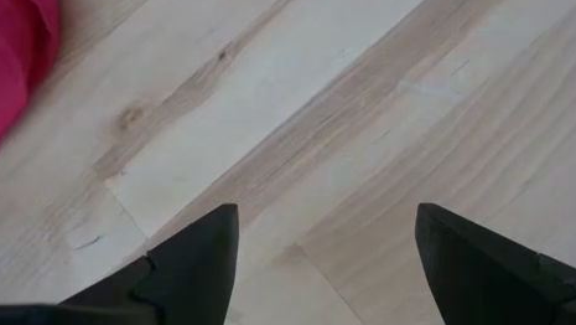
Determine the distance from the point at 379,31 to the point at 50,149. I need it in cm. Estimated: 17.7 cm.
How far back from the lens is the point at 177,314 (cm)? About 6.6 cm.
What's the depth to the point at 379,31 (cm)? 18.7 cm or so.
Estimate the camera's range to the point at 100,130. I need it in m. Close to 0.206 m.
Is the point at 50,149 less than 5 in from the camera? no
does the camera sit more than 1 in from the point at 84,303 yes
